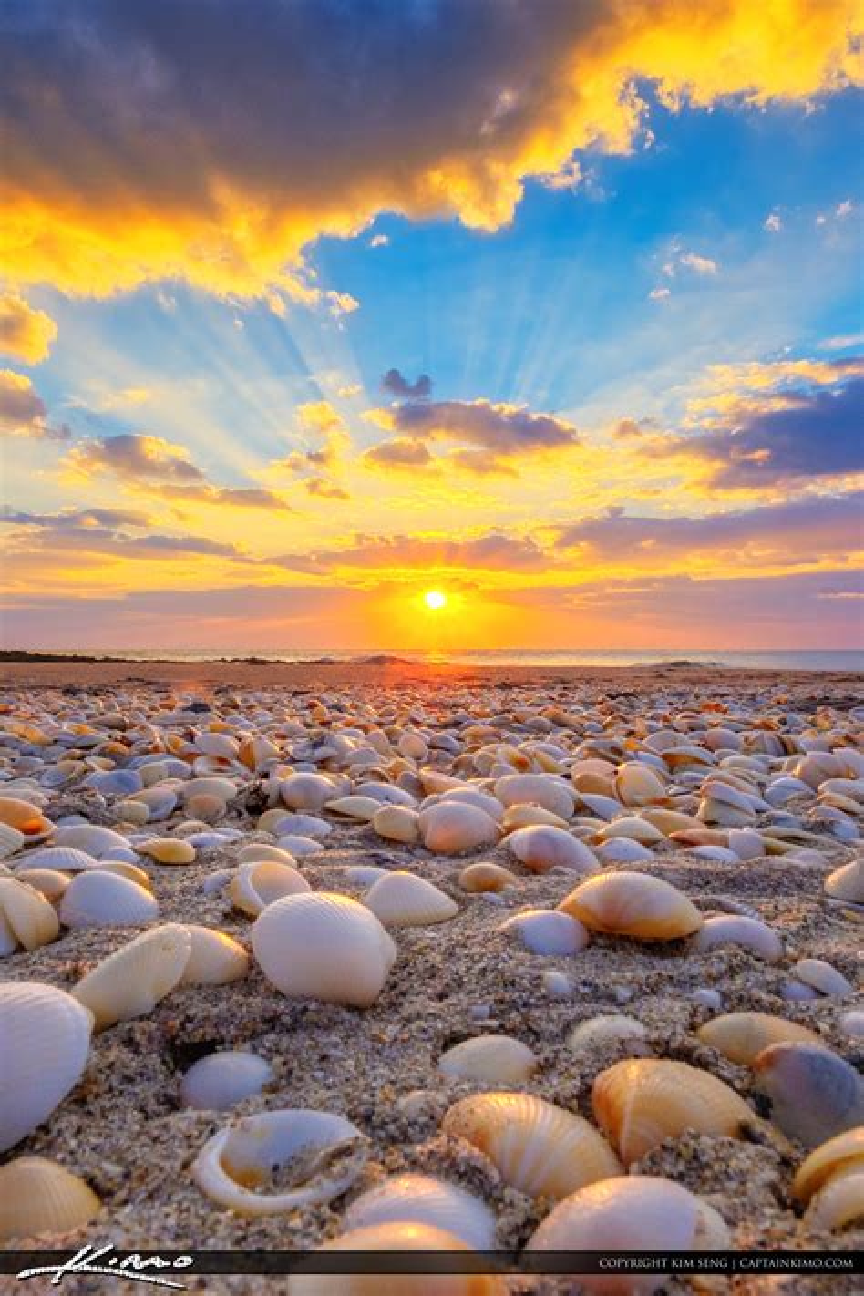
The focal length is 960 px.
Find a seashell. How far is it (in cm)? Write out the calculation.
Position in the image: (533, 1143)
Opposite edges: (447, 1110), (620, 1172)
Size in the image = √((620 - 447)² + (1172 - 1110)²) = 184 px
Actual size ≈ 4.2 cm
Depth = focal length · actual size / size in the image = 960 · 4.2 / 184 = 21.9 cm
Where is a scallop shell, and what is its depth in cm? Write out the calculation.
Position in the image: (277, 1149)
Opposite edges: (192, 1174), (367, 1147)
Size in the image = √((367 - 192)² + (1174 - 1147)²) = 177 px
Actual size ≈ 4.1 cm
Depth = focal length · actual size / size in the image = 960 · 4.1 / 177 = 22.2 cm
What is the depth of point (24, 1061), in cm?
24.0
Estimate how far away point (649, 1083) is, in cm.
23.7
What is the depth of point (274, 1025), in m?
0.291
